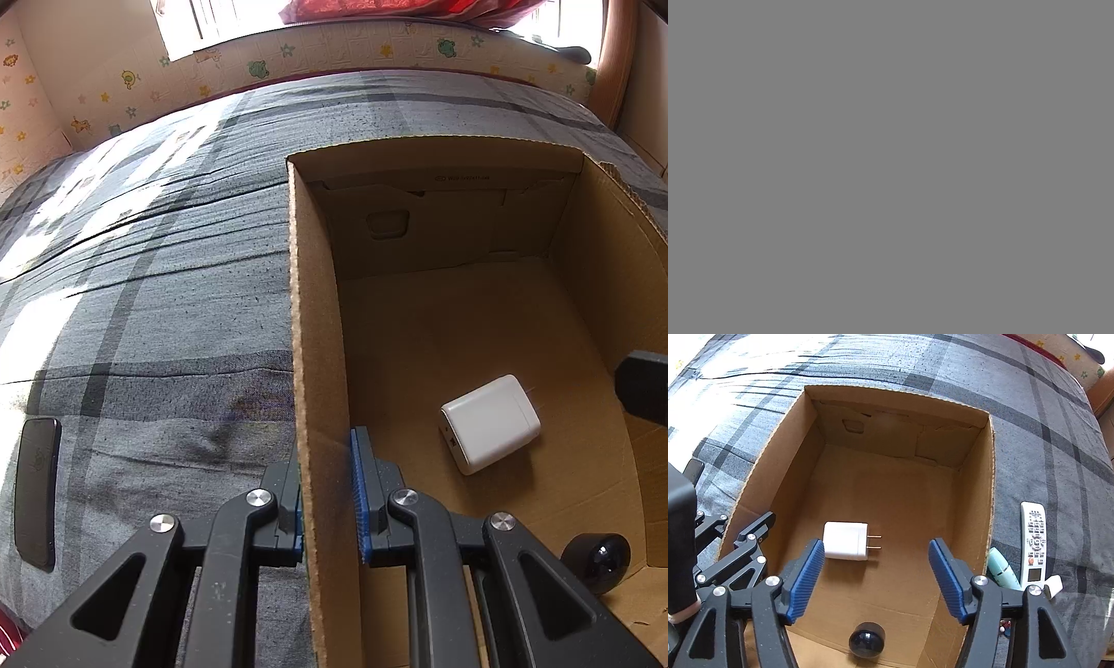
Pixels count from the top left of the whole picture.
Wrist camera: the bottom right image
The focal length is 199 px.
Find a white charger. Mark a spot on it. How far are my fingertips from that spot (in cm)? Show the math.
Where the fingertips would meet: at (879, 544), depth ≈ 12.9 cm
White charger: at (846, 545), depth ≈ 21.1 cm
Forward = object depth - fingertip depth = 21.1 - 12.9 = 8.2 cm
Right of the fingertips ≈ -3.6 cm
Down from the fingertips ≈ 2.4 cm
Straight-line distance = sqrt(forward^2 + right^2 + down^2) = sqrt(8.2^2 + (-3.6)^2 + 2.4^2) = 9.3 cm
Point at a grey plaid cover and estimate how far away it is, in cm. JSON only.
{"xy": [945, 350], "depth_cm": 43.0}
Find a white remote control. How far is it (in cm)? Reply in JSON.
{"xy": [1034, 540], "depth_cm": 21.2}
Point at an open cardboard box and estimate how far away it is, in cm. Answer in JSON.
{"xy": [991, 491], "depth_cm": 14.0}
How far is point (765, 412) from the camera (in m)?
0.350
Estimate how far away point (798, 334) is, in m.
0.519
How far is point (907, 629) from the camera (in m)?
0.191
